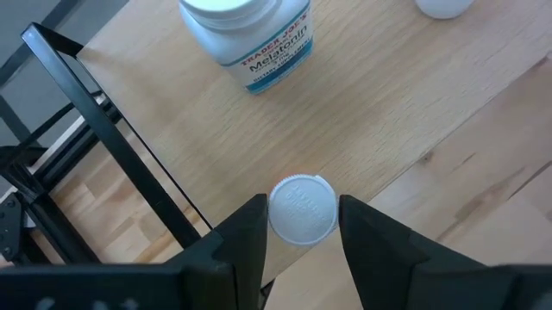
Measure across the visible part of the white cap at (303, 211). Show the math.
Real size ≈ 2.6 cm
Opposite edges: (303, 174), (303, 245)
Apparent size = 245 − 174 = 71 px
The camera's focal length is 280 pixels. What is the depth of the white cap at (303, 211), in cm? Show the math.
Depth = focal length × real size / apparent size = 280 × 2.6 / 71 = 10.3 cm
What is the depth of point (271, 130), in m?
0.168
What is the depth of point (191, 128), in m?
0.174
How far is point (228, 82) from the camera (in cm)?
17.2
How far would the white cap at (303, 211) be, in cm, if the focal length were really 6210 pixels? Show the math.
Depth = focal length × real size / apparent size = 6210 × 2.6 / 71 = 227.4 cm
